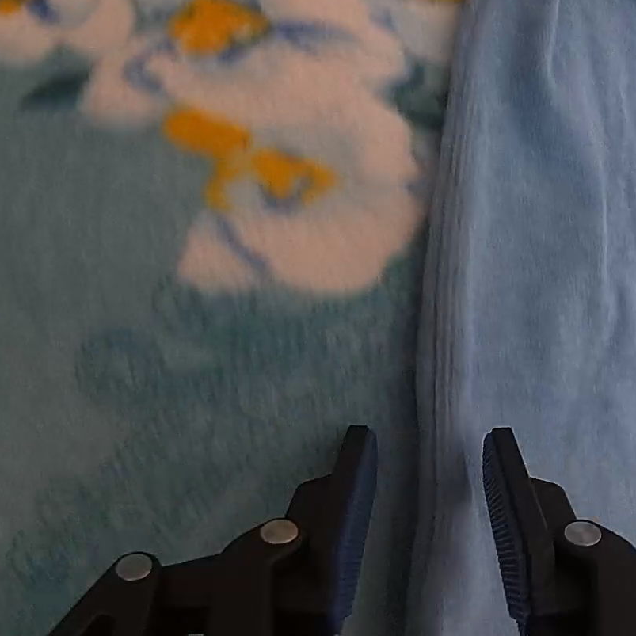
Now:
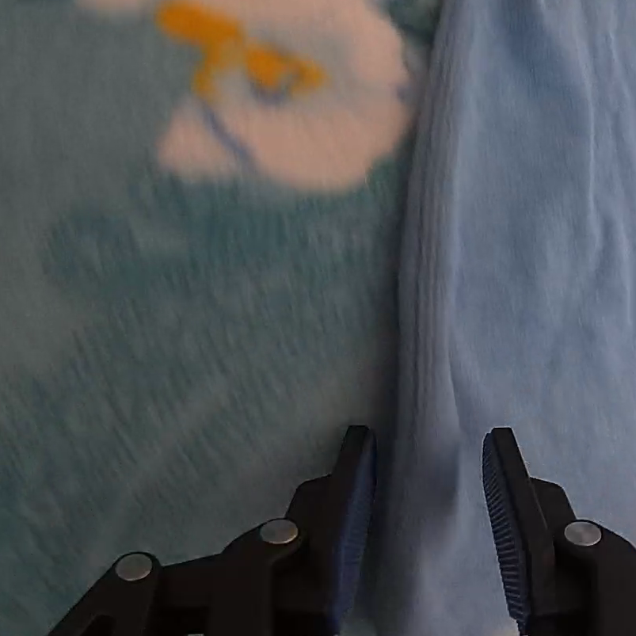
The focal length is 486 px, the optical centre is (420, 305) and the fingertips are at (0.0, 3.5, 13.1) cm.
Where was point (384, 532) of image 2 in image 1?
[408, 603]
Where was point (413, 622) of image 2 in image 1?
out of view
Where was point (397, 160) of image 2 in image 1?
[411, 256]
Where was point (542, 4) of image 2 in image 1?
[550, 76]
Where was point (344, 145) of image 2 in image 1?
[358, 246]
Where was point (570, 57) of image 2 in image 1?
[580, 127]
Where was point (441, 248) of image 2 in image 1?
[455, 338]
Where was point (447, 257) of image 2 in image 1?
[461, 347]
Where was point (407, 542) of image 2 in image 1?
[429, 612]
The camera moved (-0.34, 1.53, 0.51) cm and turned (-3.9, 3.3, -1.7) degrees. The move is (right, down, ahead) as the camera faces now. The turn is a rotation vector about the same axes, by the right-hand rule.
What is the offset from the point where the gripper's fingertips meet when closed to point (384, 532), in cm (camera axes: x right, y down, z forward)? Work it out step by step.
In image 1: (408, 603)
Lens distortion: too large to triangulate
Estimated depth ≈ 12.7 cm
Right of the camera ≈ -1.0 cm
Down from the camera ≈ 6.4 cm
From the fingertips = (right, down, depth) - fingertips = (-1.0, 6.4, 12.7) - (0.0, 3.5, 13.1) = (-1.0, 2.9, -0.4) cm
If I closed now, would that point be between the fingertips? no
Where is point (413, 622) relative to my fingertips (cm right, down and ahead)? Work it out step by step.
In image 1: out of view, so can't triangulate
Estimated depth ≈ 13.1 cm
Right of the camera ≈ -0.2 cm
Down from the camera ≈ 10.1 cm
From the fingertips = (right, down, depth) - fingertips = (-0.2, 10.1, 13.1) - (0.0, 3.5, 13.1) = (-0.2, 6.6, 0.0) cm
If I closed now, would that point be between the fingertips? no
